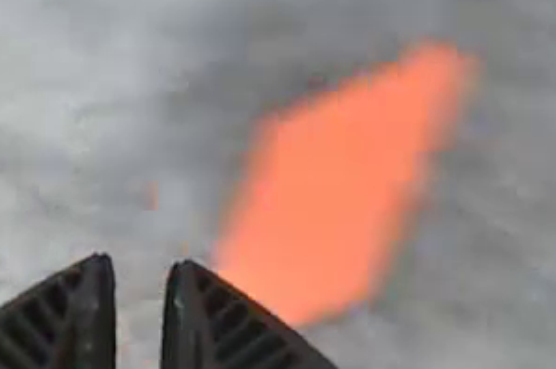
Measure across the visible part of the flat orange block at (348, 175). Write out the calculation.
Actual span ≈ 3.3 cm
Endpoints: (258, 134), (414, 206)
Span in the image = √((414 − 258)² + (206 − 134)²) = 172 px
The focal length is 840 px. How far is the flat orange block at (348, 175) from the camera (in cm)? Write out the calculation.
Depth = focal length × actual span ÷ span in the image = 840 × 3.3 ÷ 172 = 16.1 cm
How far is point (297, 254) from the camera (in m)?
0.164
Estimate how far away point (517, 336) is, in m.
0.166
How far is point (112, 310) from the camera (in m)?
0.122
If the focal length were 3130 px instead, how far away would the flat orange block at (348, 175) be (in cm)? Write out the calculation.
Depth = focal length × actual span ÷ span in the image = 3130 × 3.3 ÷ 172 = 60.1 cm
